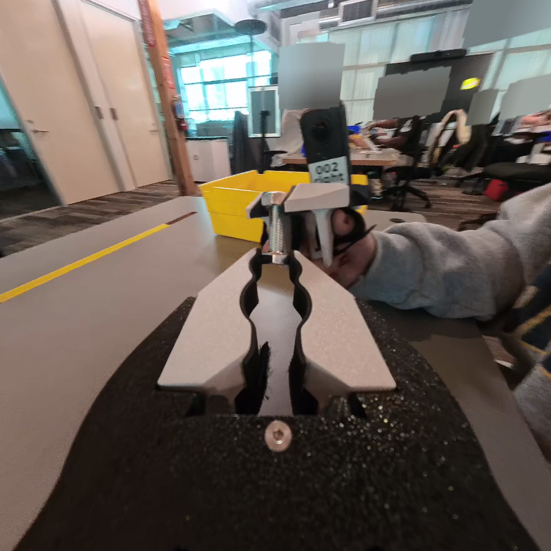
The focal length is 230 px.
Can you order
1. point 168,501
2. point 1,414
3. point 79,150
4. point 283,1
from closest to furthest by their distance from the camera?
point 168,501
point 1,414
point 79,150
point 283,1

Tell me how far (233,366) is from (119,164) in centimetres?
494.5

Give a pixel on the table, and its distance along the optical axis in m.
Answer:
(89, 313), 0.293 m

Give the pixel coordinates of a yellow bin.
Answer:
(235, 205)

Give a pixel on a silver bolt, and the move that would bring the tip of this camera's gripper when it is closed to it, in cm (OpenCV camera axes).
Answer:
(276, 229), offset (0.0, -1.0, -2.4)

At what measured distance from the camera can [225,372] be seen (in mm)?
66

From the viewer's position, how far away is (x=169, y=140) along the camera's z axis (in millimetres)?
3283

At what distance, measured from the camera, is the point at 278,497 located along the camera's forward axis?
0.04m

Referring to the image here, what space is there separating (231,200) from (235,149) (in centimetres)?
197.4

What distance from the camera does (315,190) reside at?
14.0cm

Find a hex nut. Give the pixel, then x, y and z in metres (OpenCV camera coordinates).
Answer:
[276,258], at (0.000, -0.009, 0.130)

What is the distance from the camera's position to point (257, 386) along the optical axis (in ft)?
0.67

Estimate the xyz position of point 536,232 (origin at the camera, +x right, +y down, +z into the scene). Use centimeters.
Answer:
(27.1, -4.4, 24.0)

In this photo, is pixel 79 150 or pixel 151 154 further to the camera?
pixel 151 154

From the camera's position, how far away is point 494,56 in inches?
163.33

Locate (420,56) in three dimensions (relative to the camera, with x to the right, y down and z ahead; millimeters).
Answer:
(2499, -3779, 3982)

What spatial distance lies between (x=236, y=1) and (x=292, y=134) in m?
3.78

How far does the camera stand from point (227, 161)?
15.084ft

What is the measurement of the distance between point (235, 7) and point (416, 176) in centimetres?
414.8

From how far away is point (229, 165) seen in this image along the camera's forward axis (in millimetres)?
4648

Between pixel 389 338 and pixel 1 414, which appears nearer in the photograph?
pixel 389 338

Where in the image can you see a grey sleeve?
(447, 268)
